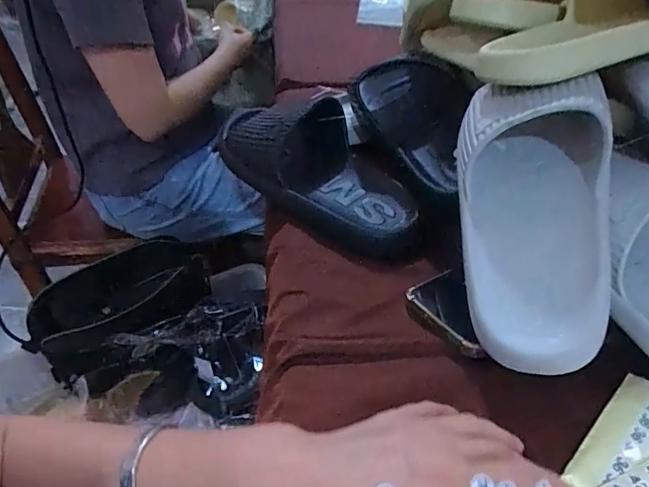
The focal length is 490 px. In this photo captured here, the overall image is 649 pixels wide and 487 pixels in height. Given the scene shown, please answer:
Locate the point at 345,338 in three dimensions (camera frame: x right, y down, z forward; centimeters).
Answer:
(1.5, 6.9, 35.8)

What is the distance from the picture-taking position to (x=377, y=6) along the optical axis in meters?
1.332

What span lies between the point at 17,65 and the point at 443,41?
2.681 feet

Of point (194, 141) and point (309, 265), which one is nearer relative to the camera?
point (309, 265)

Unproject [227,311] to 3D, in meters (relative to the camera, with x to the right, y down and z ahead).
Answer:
(-0.143, 0.100, 0.731)

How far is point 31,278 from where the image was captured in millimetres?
978

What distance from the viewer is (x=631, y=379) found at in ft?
1.151

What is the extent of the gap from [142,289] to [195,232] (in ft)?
0.520

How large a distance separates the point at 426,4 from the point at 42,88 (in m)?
0.560

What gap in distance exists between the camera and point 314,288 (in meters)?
0.397

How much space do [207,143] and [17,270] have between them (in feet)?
1.506

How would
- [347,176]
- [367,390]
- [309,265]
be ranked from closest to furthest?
1. [367,390]
2. [309,265]
3. [347,176]

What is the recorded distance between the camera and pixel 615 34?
1.216 ft

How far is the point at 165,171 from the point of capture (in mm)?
891

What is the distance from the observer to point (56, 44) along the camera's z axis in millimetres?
627

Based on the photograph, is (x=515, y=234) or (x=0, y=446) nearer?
(x=0, y=446)

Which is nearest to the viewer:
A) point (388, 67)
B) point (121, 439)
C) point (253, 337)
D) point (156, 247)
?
point (121, 439)

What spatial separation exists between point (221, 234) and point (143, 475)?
71.0cm

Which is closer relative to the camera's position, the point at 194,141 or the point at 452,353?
the point at 452,353

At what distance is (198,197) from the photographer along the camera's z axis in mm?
918

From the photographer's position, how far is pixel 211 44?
1.038 m

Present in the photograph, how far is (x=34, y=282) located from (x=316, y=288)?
2.709 ft

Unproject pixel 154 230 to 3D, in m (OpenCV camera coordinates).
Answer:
(-0.316, -0.025, 0.919)
